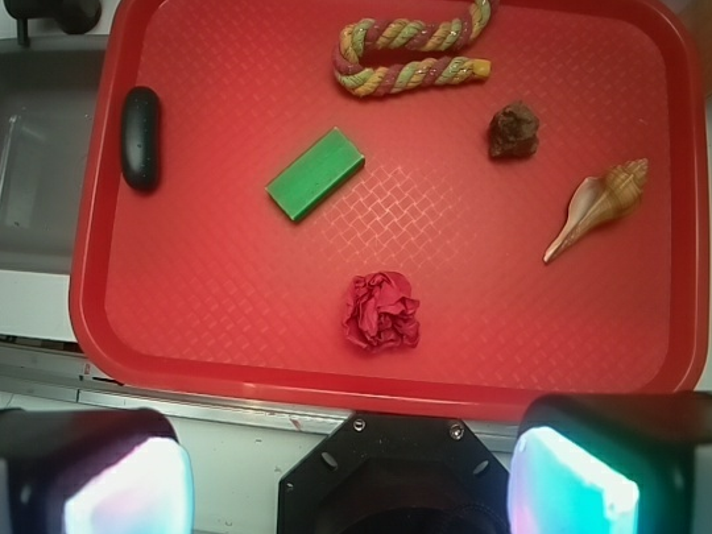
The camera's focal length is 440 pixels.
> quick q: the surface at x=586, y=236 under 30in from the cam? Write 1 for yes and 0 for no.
1
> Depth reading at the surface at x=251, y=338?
The depth is 11.0in.
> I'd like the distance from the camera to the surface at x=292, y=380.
Estimated at 10.6in.
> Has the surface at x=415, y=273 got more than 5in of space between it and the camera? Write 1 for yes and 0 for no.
1
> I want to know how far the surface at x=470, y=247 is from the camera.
The depth is 11.3in.
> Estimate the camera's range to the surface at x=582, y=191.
Roughly 11.0in from the viewpoint.
